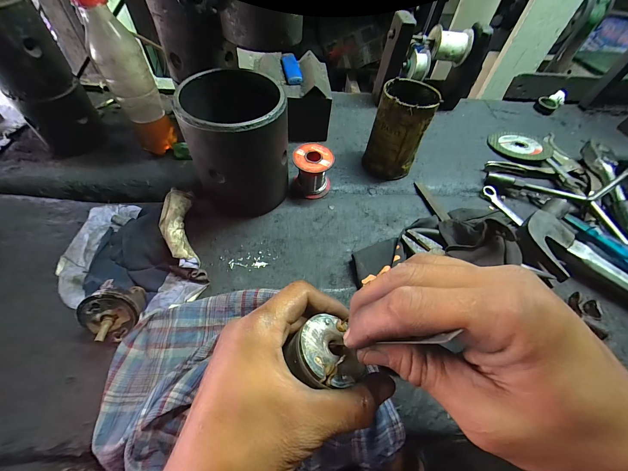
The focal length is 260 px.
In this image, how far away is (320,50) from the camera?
235.4 cm

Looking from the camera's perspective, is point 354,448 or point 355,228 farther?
point 355,228

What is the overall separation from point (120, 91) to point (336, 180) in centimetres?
29.2

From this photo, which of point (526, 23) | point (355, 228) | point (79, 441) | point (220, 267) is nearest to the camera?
point (79, 441)

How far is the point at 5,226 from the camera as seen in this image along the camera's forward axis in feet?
1.022

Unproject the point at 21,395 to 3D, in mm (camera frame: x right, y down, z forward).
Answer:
(-254, 139, 229)

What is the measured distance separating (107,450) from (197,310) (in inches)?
4.53

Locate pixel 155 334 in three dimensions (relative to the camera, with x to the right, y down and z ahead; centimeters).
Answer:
(-15.1, 9.4, 25.0)

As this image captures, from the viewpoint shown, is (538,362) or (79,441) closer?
(538,362)

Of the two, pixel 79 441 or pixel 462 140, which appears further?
pixel 462 140

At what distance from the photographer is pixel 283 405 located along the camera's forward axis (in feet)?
0.473

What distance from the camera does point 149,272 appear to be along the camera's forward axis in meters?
0.291

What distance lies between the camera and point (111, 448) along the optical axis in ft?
0.657

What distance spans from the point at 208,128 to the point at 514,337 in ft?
0.837

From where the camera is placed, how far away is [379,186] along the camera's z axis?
0.395 metres

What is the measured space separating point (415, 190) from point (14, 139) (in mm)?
605

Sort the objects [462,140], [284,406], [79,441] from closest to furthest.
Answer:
[284,406] → [79,441] → [462,140]

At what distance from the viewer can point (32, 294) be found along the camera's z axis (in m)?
0.274

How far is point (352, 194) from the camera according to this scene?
381 millimetres

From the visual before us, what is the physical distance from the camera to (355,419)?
0.483 feet

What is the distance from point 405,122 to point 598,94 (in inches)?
23.15

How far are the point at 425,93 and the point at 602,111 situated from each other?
1.901ft

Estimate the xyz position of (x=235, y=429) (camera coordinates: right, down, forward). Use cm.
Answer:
(-4.1, 10.1, 13.7)
